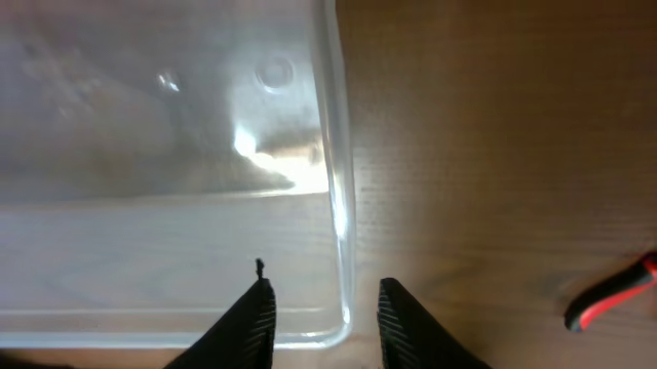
Q1. How far must the jaws travel forward to reach the level of the red-and-black tool handle located at 614,295? Report lengths in centimetres. Digits only.
A1. 11.6

Q2. For the next grasp on the red-and-black tool handle located at 614,295, shift left or shift right?
A2. right

